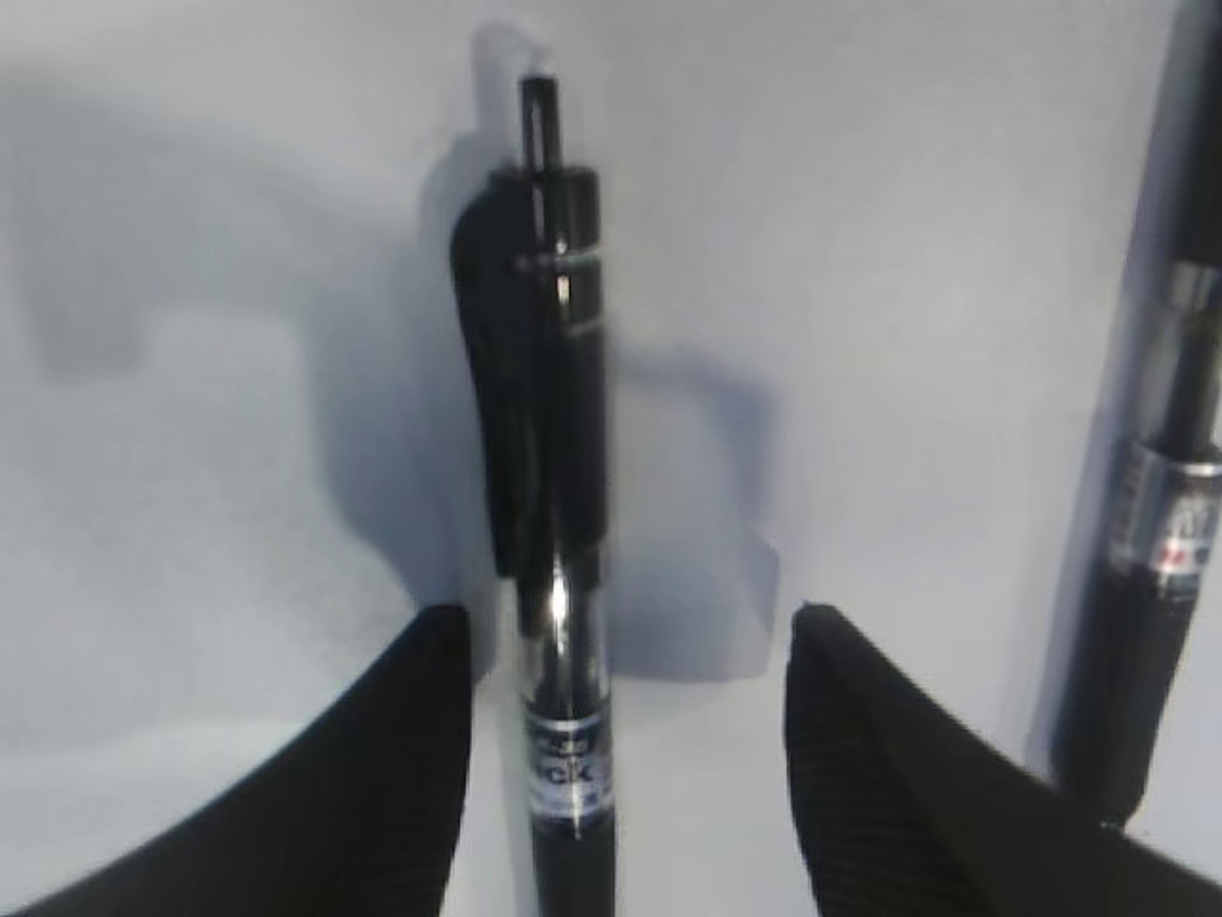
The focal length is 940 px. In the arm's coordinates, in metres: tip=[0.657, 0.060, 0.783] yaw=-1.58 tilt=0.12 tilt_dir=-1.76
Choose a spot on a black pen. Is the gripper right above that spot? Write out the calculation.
Black pen: at (524, 249)
Spot straight below the gripper: (626, 657)
Gap right in the picture ≈ -0.013 m
Gap up in the picture ≈ 0.055 m
Picture right, in the arm's axes = (cos(yaw), sin(yaw)) = (cos(-1.58), sin(-1.58)) = (-0.009, -1.000)
Picture up, in the arm's axes = (-sin(yaw), cos(yaw)) = (1.000, -0.009)
Move = gap right * picture right + gap up * picture up = -0.013 * (-0.009, -1.000) + 0.055 * (1.000, -0.009) = (0.055, 0.013) m
Target = tip + move = (0.657, 0.060) + (0.055, 0.013) = (0.712, 0.073) m
Length of the move = sqrt(0.055^2 + 0.013^2) = 0.057 m
Lined up (within 0.02 m)? 0.057 >= 0.02, so no
